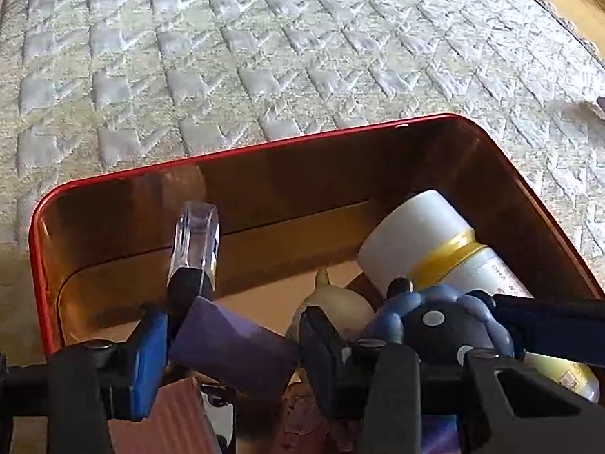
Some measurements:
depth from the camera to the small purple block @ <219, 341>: 141mm
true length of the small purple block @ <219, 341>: 34mm
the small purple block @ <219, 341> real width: 19mm
